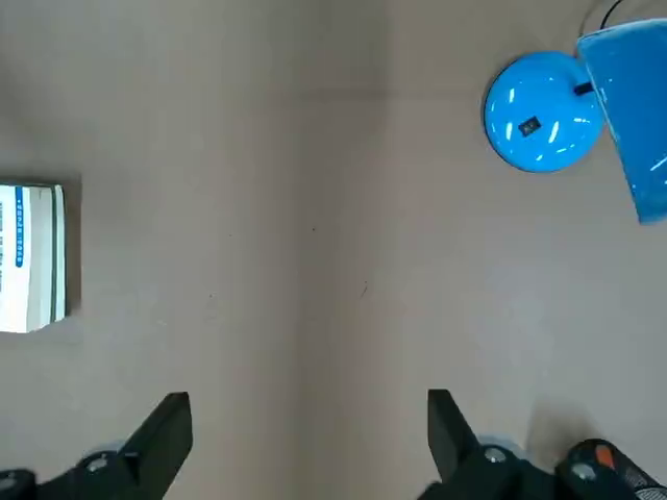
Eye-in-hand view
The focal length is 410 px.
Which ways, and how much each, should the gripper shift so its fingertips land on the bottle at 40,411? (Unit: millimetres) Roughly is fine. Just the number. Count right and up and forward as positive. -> Not in this picture.
